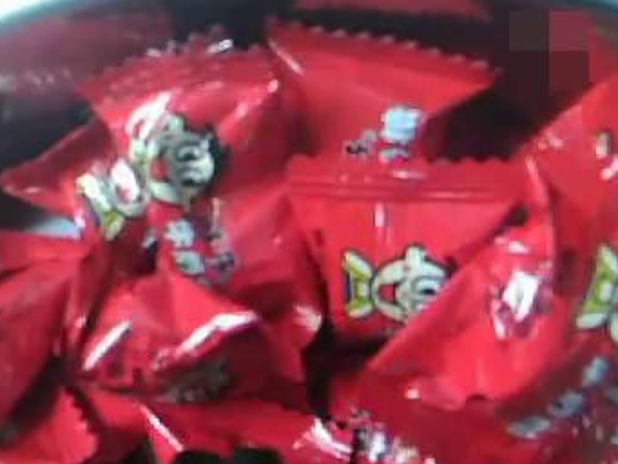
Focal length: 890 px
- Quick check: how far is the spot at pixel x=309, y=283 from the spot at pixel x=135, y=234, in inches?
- Somewhere around 1.0 inches.
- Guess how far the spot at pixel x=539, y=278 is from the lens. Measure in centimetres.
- Close to 11.1 centimetres.
